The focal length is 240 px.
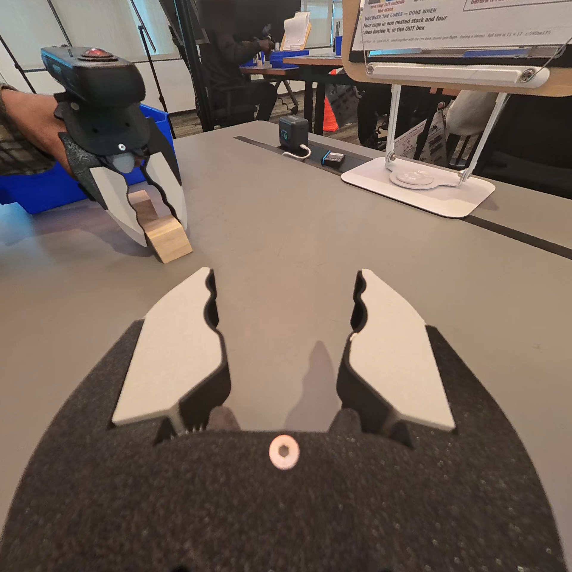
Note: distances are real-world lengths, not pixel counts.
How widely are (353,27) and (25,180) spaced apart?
0.550m

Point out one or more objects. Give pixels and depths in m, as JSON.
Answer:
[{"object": "black box", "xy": [333, 158], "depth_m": 0.508}, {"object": "white stand", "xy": [418, 189], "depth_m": 0.413}, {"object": "table", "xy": [309, 232], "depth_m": 0.340}, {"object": "blue bin", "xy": [34, 189], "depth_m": 0.383}]

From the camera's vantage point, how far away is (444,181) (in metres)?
0.423

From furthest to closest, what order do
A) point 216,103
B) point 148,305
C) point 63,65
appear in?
point 216,103
point 148,305
point 63,65

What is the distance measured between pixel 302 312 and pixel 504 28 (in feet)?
1.223

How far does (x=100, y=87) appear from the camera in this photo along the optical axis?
6.74 inches

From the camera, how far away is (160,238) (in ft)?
0.919

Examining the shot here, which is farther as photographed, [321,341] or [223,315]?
[223,315]

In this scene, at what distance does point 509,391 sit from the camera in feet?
0.597

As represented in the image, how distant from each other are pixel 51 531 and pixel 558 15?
470 millimetres

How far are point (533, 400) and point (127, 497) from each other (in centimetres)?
25.4

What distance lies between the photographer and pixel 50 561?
37mm

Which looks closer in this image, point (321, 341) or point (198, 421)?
point (198, 421)

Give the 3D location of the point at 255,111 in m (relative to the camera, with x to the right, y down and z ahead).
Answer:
(-0.306, -1.735, 2.383)

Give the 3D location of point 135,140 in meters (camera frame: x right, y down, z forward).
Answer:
(-0.159, -0.154, 0.253)

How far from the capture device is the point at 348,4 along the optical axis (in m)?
0.352

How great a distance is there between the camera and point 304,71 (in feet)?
6.175

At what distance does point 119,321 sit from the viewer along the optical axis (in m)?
0.242
